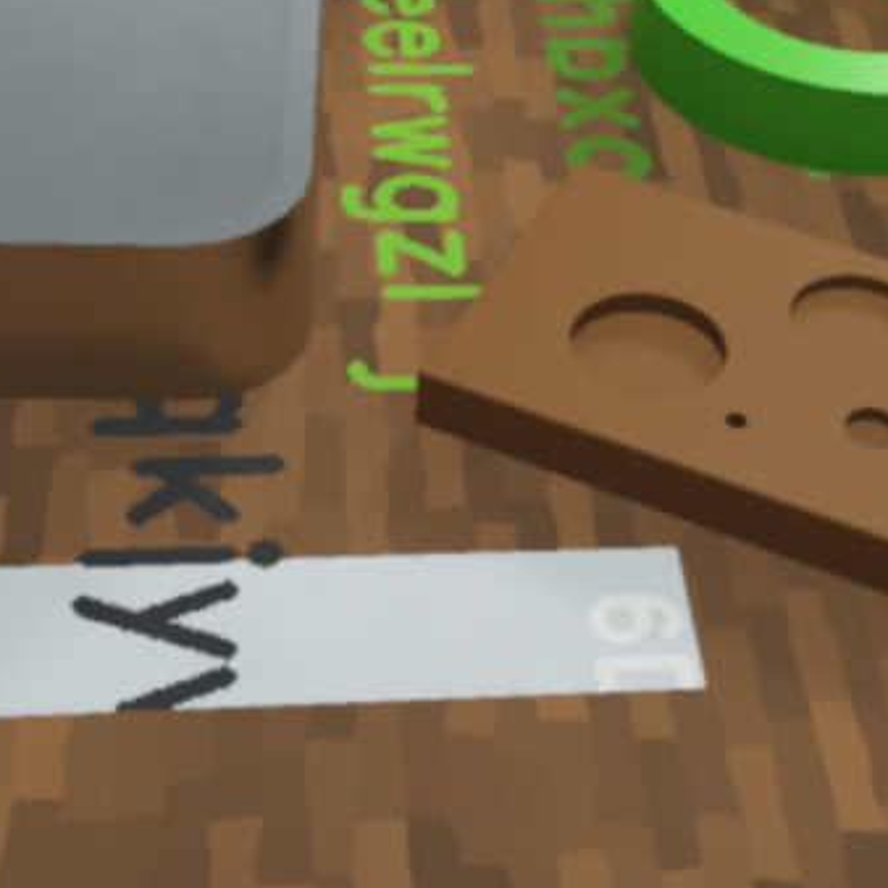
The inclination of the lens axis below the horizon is 45°.
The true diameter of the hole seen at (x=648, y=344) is 3.2 centimeters.
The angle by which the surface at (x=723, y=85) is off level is 90°.
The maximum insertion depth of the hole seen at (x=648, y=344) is 0.5 centimeters.
